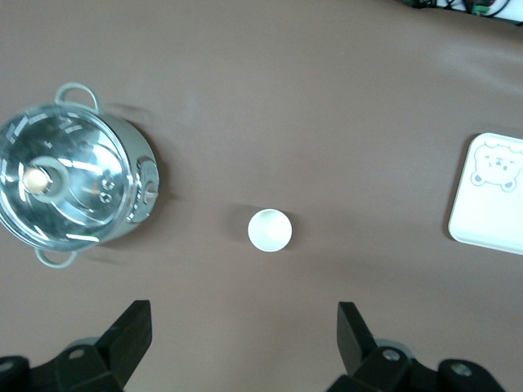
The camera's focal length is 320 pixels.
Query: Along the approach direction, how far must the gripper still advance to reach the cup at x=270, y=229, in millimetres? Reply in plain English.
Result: For the fingertips to be even with the cup at x=270, y=229, the arm must advance 400 mm.
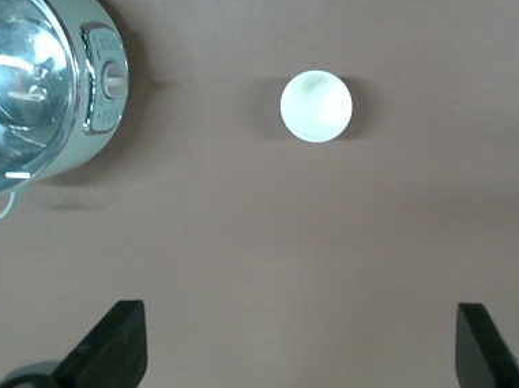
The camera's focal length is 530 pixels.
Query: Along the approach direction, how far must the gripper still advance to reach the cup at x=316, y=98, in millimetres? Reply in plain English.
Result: For the fingertips to be even with the cup at x=316, y=98, the arm must advance 411 mm.
